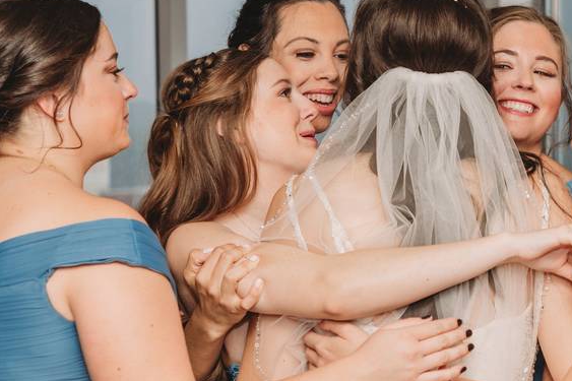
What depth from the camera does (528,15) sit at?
2.61m

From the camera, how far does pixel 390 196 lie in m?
1.84

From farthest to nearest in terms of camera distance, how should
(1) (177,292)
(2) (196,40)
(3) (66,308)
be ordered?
1. (2) (196,40)
2. (1) (177,292)
3. (3) (66,308)

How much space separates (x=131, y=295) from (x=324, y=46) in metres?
1.33

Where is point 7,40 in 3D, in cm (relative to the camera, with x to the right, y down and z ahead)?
(-43, -23, 177)

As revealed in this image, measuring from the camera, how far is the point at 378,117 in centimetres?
184

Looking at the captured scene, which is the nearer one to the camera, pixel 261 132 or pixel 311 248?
pixel 311 248

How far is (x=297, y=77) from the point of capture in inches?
111

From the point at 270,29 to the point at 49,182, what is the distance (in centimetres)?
120

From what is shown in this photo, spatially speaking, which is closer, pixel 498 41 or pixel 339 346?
pixel 339 346

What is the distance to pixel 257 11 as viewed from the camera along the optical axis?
9.53 ft

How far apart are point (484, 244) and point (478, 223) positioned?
0.10 metres

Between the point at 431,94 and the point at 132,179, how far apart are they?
236 centimetres

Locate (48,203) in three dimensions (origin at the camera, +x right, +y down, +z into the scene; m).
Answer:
(-0.36, 0.02, 1.74)

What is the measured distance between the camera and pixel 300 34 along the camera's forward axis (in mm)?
2842

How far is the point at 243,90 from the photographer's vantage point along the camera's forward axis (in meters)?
2.38

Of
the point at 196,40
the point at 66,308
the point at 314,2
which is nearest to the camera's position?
the point at 66,308

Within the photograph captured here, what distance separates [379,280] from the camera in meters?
1.76

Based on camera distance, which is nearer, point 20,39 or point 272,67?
point 20,39

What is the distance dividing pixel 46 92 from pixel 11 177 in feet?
0.47

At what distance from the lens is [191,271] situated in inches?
83.1

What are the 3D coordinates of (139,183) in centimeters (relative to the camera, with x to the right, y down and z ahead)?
(-53, -3, 407)

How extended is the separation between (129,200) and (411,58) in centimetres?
236
